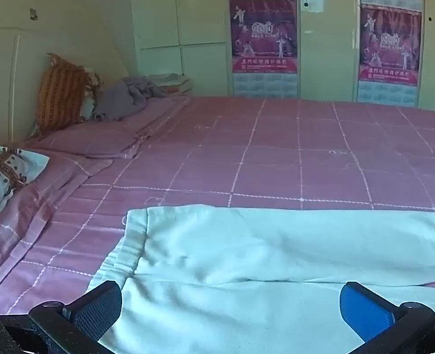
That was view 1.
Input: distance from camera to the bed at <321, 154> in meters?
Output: Around 0.864 metres.
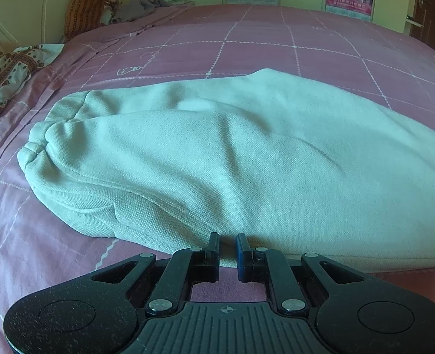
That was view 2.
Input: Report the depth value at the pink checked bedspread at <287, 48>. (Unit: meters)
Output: Around 0.390 metres.
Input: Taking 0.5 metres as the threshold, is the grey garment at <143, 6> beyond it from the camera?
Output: Yes.
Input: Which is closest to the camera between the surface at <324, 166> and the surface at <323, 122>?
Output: The surface at <324, 166>.
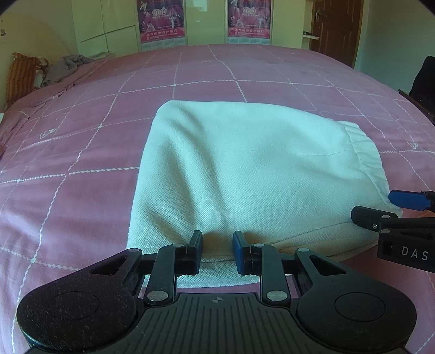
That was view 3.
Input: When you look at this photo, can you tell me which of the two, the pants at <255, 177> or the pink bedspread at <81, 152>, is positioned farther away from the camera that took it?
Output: The pink bedspread.
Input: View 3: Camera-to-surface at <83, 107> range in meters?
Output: Around 0.418 metres.
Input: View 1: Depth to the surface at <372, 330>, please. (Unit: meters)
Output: Around 0.102 metres.
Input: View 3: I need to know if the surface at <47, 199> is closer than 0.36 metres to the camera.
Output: Yes.
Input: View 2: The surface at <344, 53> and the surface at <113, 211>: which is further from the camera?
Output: The surface at <344, 53>.
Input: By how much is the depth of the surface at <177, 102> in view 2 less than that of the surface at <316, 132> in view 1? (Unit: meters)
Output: 0.757 metres.
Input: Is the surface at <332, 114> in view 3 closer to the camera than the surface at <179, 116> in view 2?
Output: No.
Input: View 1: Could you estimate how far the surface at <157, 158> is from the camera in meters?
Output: Around 0.930 metres.
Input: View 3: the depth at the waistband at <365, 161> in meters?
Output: Around 0.177 metres.
